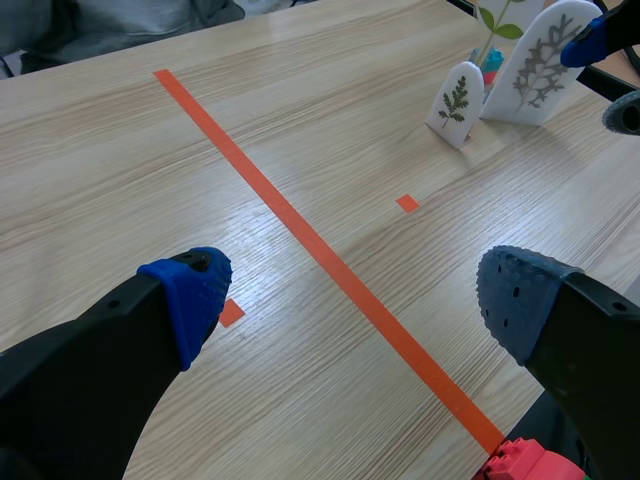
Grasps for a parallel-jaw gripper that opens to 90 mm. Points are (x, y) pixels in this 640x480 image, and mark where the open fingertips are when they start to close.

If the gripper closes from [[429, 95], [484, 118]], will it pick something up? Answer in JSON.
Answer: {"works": false, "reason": "misses"}

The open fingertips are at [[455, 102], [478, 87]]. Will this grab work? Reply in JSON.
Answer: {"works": true}

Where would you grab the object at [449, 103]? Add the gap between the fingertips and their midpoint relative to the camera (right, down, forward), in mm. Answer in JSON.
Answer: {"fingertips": [[435, 74], [494, 112]], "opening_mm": 82, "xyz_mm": [156, -174, 434]}

